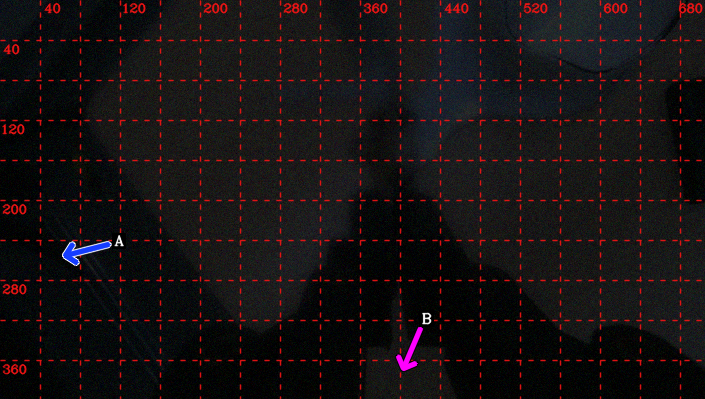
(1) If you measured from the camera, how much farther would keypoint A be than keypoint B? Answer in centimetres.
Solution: 84.9
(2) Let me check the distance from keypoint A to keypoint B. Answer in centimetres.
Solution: 130.1
